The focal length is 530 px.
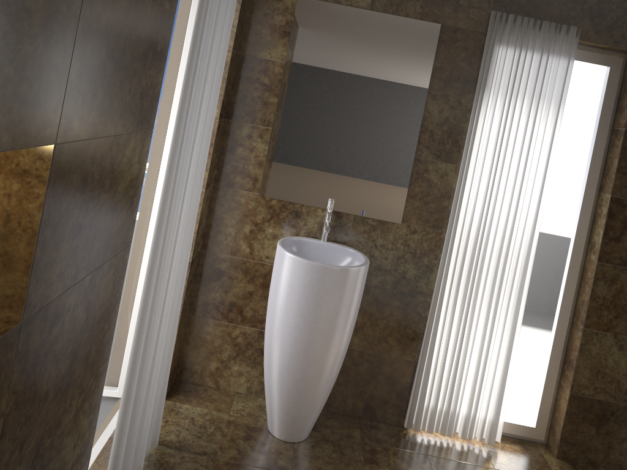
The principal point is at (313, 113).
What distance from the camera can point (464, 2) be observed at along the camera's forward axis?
2783 millimetres

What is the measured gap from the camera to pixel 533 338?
15.0 feet

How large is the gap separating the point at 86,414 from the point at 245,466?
1089 mm

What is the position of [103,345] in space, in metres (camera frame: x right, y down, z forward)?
(-0.62, 0.68, 1.55)

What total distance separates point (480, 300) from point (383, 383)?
684mm

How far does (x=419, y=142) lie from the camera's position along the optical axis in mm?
2799

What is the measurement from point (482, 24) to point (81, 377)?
235 centimetres

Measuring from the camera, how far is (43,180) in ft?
3.37

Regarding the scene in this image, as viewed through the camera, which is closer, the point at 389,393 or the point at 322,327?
the point at 322,327

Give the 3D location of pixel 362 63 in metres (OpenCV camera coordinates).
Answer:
(0.26, -0.26, 2.79)

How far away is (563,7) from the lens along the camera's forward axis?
2.77 metres

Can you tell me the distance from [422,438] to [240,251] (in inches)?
53.2

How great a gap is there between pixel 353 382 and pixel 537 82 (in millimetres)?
1870

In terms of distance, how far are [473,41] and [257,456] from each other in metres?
2.25

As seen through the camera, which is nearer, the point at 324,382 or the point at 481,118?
the point at 324,382

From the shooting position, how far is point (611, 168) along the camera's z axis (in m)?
2.83

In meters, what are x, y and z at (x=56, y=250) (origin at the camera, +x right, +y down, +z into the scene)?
(-0.54, 0.29, 1.12)

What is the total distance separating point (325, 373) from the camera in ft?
8.01

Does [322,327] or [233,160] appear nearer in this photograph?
[322,327]

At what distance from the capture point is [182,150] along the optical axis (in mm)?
1860

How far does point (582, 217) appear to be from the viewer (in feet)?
9.48
